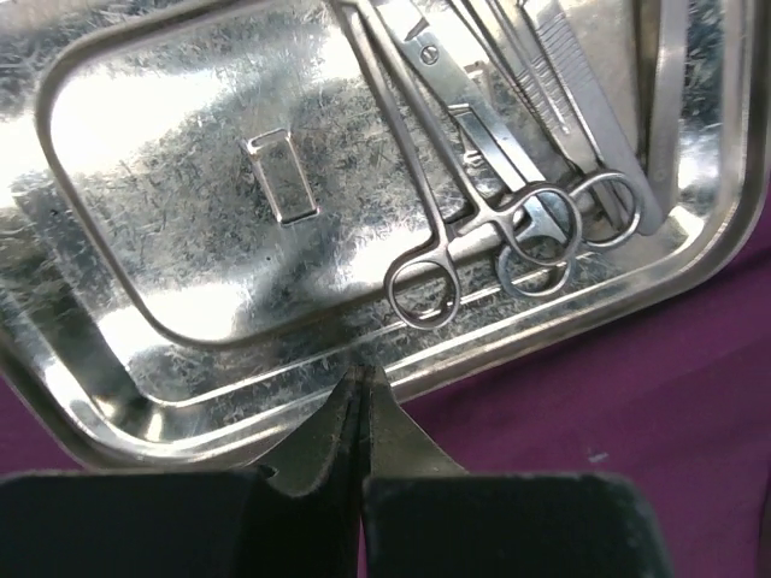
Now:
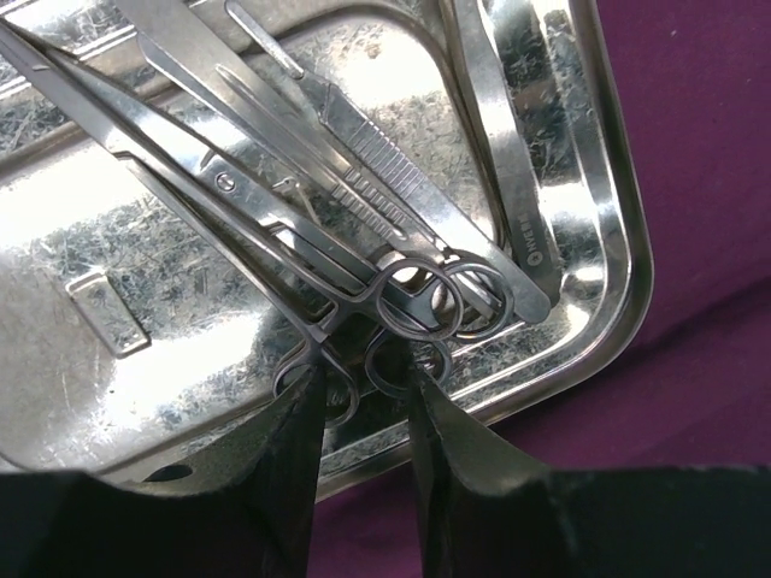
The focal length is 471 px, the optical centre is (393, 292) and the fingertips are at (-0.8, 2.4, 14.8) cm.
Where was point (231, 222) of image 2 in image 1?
[423, 96]
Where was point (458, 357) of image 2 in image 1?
[578, 260]
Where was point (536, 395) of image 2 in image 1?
[640, 302]
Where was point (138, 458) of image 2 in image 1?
[274, 332]
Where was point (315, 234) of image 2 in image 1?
[493, 120]
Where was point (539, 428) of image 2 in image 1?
[639, 331]
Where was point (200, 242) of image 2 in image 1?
[386, 114]
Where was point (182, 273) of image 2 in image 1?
[361, 143]
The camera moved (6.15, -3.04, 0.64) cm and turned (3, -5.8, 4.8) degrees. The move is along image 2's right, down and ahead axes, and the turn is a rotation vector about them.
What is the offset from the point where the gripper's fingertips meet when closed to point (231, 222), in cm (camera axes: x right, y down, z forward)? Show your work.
Same point in image 1: (423, 96)
Lens distortion: small
Without the rotation = (423, 96) rotated by (-3, 5.8, -4.8) degrees = (455, 119)
Shift in x = 455 - 231 = 224 px
Pixels from centre = 455 - 393 = 62 px
Depth = (focal length × move right - pixels from centre × move ahead) / shift = (471 × 6.15 - 62 × 0.64) / 224 = (2896.65 - 39.68) / 224 = 2856.97 / 224 = 12.8 cm
Right of the camera = (x - centre x) × depth / focal length = (231 - 393) × 12.8 / 471 = -4.4 cm
Down from the camera = (y - centre y) × depth / focal length = (222 - 292) × 12.8 / 471 = -1.9 cm
From the fingertips = (right, down, depth) - fingertips = (-4.4, -1.9, 12.8) - (-0.8, 2.4, 14.8) = (-3.6, -4.3, -2.0) cm
Between the fingers? no
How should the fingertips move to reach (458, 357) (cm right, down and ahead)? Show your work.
Same point in image 1: (578, 260)
Lens distortion: small
Without the rotation = (578, 260) rotated by (-3, 5.8, -4.8) degrees = (632, 266)
Shift in x = 632 - 458 = 174 px
Pixels from centre = 632 - 393 = 239 px
Depth = (focal length × move right - pixels from centre × move ahead) / shift = (471 × 6.15 - 239 × 0.64) / 174 = (2896.65 - 152.96) / 174 = 2743.69 / 174 = 15.8 cm
Right of the camera = (x - centre x) × depth / focal length = (458 - 393) × 15.8 / 471 = 2.2 cm
Down from the camera = (y - centre y) × depth / focal length = (357 - 292) × 15.8 / 471 = 2.2 cm
From the fingertips = (right, down, depth) - fingertips = (2.2, 2.2, 15.8) - (-0.8, 2.4, 14.8) = (3.0, -0.2, 1.0) cm
Between the fingers? maybe
